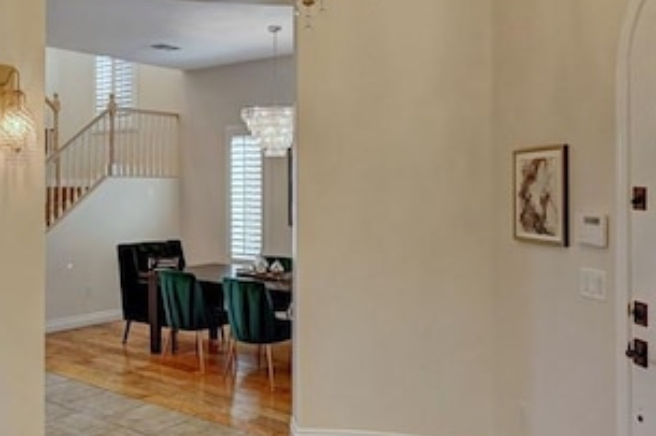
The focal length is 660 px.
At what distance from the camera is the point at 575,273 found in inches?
128

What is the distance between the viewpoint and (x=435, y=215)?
13.1ft

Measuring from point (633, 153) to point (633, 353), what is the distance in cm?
80

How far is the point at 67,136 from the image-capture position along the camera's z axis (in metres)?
9.32

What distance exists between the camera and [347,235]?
4088 millimetres

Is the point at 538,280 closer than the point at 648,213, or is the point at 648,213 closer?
the point at 648,213

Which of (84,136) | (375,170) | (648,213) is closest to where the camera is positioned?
(648,213)

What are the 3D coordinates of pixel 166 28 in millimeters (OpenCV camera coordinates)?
(-1672, -1954, 6529)

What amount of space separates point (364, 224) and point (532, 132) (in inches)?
42.1

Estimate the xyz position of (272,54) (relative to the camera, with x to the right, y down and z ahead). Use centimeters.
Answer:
(-73, -205, 817)

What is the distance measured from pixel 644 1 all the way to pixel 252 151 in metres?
6.30

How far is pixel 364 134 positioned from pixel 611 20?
1.47m

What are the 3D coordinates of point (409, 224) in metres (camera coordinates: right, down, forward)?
(0.45, 0.03, 4.03)

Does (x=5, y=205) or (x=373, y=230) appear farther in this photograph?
(x=373, y=230)

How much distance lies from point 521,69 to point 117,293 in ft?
20.4

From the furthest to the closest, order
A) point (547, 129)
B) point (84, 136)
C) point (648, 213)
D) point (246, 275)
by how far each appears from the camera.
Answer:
point (84, 136) > point (246, 275) > point (547, 129) > point (648, 213)

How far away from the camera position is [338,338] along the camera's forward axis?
4.13 metres

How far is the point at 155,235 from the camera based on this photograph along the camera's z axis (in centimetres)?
886

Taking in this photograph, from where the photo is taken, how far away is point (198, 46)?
743 cm

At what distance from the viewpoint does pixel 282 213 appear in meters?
8.38

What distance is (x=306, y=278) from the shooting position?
13.5ft

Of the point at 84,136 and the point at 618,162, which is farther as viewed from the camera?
the point at 84,136

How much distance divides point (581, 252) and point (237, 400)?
2931 millimetres
